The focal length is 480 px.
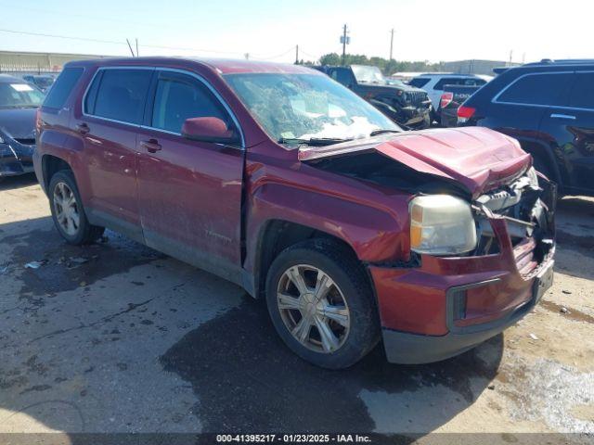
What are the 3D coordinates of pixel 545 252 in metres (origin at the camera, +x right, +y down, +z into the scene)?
(1.68, 0.20, 3.26)

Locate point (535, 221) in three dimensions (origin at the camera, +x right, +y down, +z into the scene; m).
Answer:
(1.67, -0.01, 3.37)

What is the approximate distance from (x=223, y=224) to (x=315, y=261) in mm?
885

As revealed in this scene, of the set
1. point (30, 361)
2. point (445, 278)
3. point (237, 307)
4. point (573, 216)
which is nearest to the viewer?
point (445, 278)

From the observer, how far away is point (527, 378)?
308 cm

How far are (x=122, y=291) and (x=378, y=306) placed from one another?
8.26 ft

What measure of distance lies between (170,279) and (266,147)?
6.33ft

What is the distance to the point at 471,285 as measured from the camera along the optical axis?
2.58 meters

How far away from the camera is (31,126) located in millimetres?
8578

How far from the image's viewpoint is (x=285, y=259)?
311 cm

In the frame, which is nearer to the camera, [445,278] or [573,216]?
[445,278]

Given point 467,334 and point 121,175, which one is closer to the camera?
point 467,334

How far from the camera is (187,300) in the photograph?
13.4 ft

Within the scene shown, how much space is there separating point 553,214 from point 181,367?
288cm

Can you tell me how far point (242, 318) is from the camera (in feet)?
12.4

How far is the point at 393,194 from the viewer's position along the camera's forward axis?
8.84 feet

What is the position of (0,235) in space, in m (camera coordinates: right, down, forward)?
(-3.53, 0.15, 5.73)

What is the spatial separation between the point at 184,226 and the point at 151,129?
89 centimetres

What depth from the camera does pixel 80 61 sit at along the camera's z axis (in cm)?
522

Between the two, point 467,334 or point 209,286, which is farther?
point 209,286

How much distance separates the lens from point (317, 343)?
317 centimetres

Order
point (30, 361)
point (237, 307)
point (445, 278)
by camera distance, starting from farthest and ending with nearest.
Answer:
point (237, 307)
point (30, 361)
point (445, 278)

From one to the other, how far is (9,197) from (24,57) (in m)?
36.7
